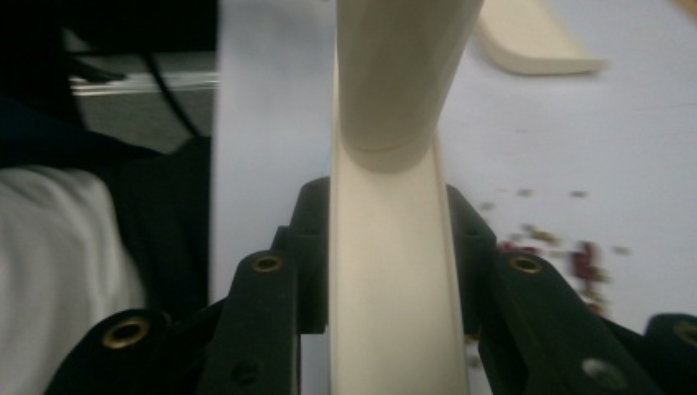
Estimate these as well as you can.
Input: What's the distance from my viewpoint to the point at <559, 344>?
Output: 5.2 cm
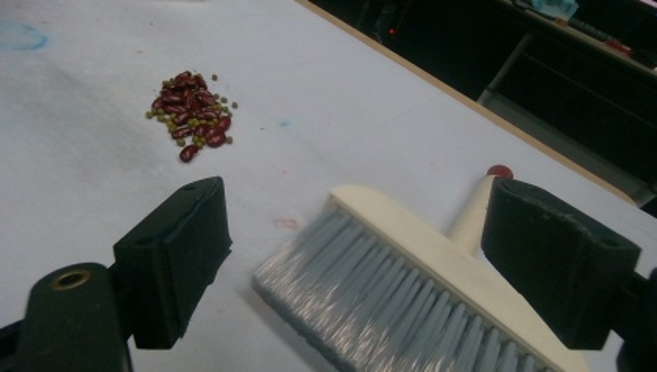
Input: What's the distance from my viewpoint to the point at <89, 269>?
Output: 6.4 cm
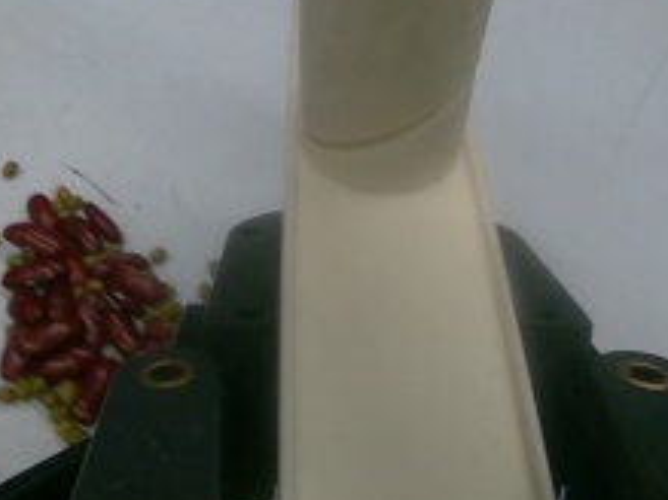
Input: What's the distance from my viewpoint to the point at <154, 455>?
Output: 6.0 cm
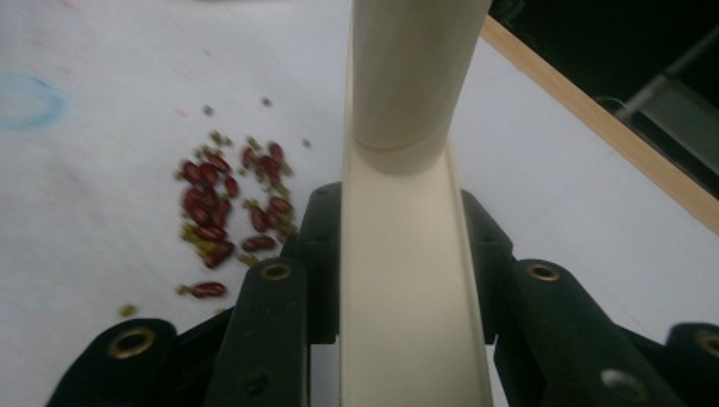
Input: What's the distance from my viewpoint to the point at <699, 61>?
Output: 119.7 cm
